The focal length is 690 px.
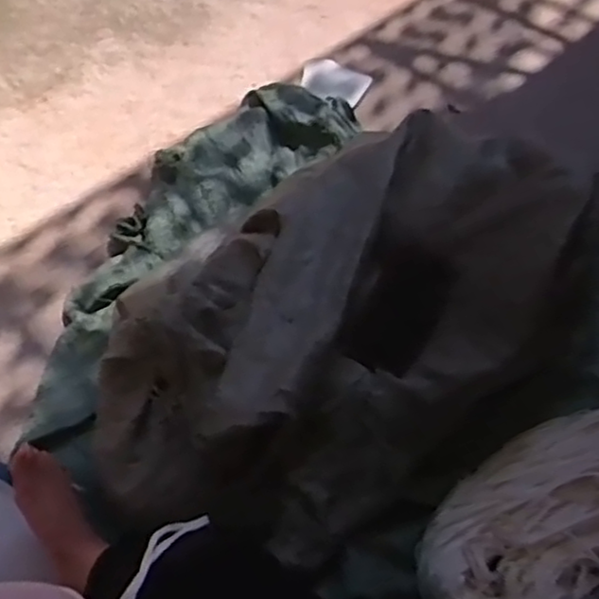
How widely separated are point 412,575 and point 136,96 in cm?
110.2

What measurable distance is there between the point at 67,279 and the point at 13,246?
12.8 cm

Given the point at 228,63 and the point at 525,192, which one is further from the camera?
the point at 228,63

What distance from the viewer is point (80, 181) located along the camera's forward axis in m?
1.274

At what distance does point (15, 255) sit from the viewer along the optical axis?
1.156 meters

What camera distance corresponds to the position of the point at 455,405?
0.868 metres

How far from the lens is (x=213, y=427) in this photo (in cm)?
77.2

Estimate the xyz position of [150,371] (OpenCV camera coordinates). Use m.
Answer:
(-0.181, 0.087, 0.833)

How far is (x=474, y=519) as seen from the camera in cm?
89.4

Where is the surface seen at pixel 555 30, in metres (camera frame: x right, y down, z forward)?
(0.654, -0.689, 1.812)

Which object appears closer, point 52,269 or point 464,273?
point 464,273

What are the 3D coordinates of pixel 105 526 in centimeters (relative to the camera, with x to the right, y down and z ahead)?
(-24.1, 28.1, 84.8)

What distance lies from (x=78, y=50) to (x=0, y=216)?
539 mm

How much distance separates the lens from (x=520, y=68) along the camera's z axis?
66.00 inches

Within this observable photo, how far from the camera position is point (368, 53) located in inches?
63.67

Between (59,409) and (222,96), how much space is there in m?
0.787

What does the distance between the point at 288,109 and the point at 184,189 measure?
30.8 centimetres

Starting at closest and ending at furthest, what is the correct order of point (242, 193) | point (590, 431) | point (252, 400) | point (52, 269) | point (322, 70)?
point (252, 400)
point (590, 431)
point (52, 269)
point (242, 193)
point (322, 70)

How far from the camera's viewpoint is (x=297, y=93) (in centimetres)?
144.9

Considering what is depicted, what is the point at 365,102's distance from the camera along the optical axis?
59.95 inches

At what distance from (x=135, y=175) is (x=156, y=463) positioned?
0.638m

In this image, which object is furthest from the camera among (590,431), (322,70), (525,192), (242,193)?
(322,70)

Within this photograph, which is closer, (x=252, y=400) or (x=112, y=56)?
(x=252, y=400)
